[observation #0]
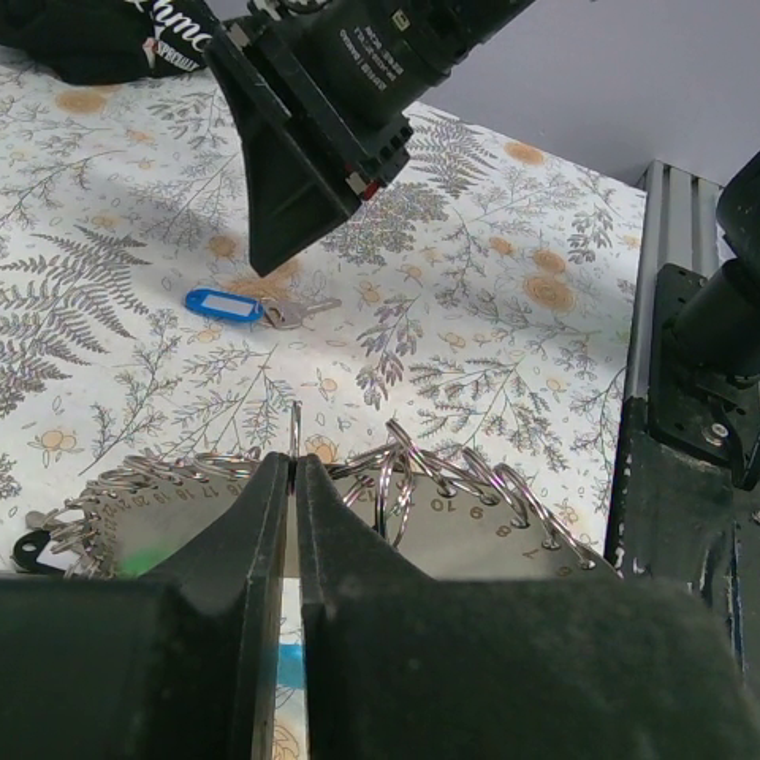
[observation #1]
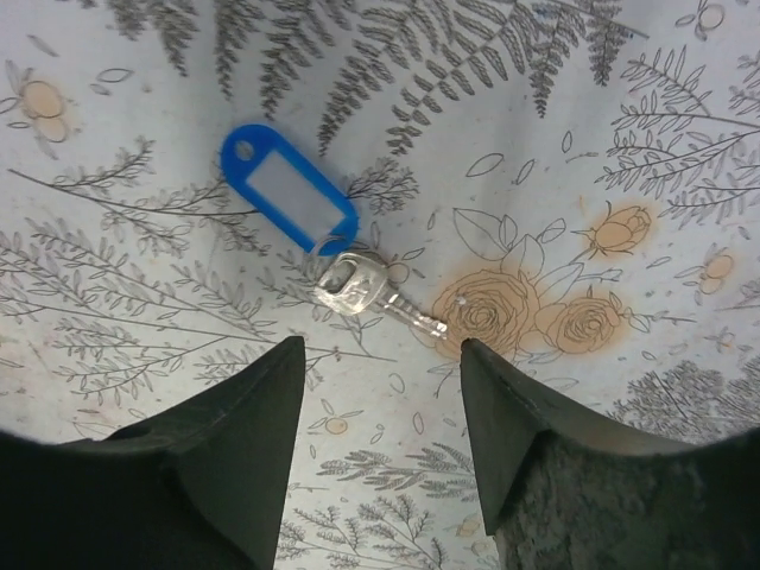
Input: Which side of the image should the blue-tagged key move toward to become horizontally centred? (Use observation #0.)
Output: right
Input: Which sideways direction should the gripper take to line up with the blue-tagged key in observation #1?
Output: left
